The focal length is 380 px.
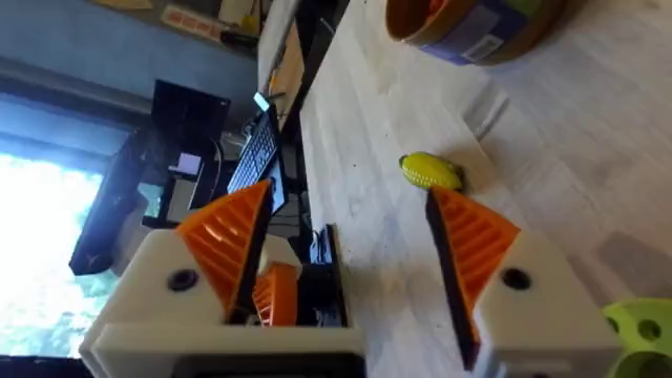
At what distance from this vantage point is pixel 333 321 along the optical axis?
53.1cm

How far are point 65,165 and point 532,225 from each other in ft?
14.389

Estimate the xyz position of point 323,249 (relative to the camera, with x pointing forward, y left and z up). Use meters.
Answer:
(0.629, 0.027, -0.107)

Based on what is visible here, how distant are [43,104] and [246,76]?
5.764 feet

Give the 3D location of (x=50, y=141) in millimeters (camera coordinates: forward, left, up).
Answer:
(3565, 2687, 396)

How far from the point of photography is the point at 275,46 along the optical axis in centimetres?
163.9

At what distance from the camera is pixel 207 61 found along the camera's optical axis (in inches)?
138.40

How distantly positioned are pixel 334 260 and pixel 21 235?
391.0 cm

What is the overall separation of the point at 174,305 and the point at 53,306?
4081mm

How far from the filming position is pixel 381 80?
24.73 inches

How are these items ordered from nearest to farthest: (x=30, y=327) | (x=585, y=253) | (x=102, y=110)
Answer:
(x=585, y=253) < (x=30, y=327) < (x=102, y=110)

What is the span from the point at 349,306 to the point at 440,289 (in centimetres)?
18.6

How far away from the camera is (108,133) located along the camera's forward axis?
3.644m

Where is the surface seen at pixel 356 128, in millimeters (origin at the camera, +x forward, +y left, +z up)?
(665, -28, 96)

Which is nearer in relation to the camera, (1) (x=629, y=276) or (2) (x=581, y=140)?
(1) (x=629, y=276)

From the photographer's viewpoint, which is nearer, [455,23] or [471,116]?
[455,23]

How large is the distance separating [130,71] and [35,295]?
2077 millimetres

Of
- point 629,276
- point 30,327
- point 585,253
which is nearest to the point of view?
point 629,276

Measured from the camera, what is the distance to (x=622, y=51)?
0.271m

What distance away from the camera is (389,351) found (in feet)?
1.379

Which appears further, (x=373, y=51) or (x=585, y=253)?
(x=373, y=51)

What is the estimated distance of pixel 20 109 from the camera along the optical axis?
10.985ft

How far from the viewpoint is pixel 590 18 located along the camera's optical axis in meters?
0.302
